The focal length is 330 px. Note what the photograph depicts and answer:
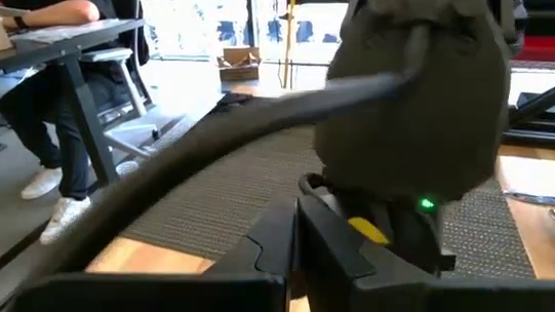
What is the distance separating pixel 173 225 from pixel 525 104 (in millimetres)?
576

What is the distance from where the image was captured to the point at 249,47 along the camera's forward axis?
137.50 inches

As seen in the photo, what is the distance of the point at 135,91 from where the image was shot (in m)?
1.84

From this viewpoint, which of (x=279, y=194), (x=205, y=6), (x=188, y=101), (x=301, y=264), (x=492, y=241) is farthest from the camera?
(x=205, y=6)

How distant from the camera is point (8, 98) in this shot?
158.2cm

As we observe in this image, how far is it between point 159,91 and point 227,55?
817mm

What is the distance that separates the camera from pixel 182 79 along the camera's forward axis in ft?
11.22

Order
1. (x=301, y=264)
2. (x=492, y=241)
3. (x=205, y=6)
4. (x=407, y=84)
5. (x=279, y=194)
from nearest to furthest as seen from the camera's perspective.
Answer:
(x=301, y=264), (x=407, y=84), (x=492, y=241), (x=279, y=194), (x=205, y=6)

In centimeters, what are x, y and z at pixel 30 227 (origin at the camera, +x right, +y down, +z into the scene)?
(-119.2, 34.3, 154.1)

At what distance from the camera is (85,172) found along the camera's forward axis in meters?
1.55

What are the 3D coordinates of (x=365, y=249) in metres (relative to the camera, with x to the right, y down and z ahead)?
(0.018, 0.019, 0.069)

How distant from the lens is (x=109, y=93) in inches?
66.34

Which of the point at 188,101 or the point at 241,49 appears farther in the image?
the point at 241,49

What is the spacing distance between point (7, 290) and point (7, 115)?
2.898 feet

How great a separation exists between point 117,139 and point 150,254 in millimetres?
1816

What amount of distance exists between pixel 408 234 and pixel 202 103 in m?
2.83

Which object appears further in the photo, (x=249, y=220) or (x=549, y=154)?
(x=549, y=154)

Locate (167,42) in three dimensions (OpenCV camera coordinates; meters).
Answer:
(-1.224, -1.261, 3.631)

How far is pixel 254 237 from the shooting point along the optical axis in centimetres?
7.2

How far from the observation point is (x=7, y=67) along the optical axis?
3.028ft

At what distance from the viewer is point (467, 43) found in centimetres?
11.2

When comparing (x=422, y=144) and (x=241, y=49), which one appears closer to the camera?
(x=422, y=144)
